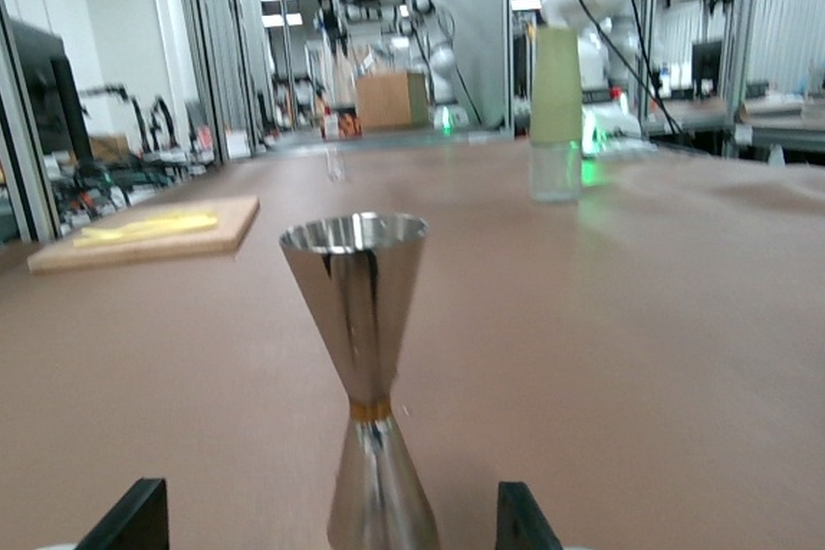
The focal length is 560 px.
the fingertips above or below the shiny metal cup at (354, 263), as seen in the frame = below
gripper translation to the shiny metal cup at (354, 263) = 0.5 centimeters to the right; 6.6 centimeters up; 1.7 centimeters forward
